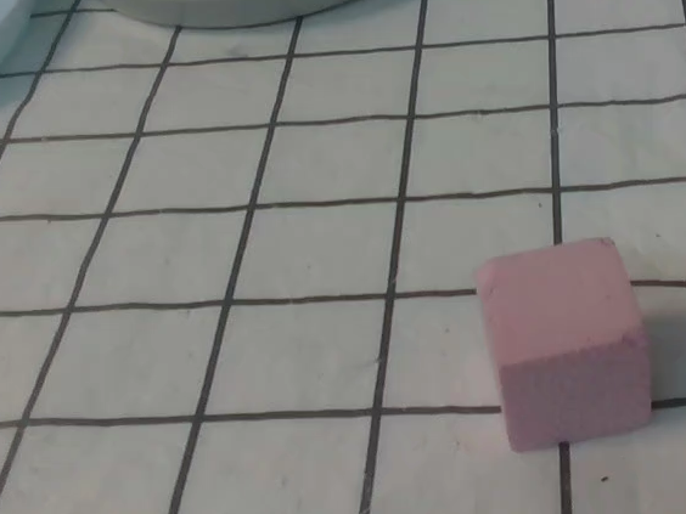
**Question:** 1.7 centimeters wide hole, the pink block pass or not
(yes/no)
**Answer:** no

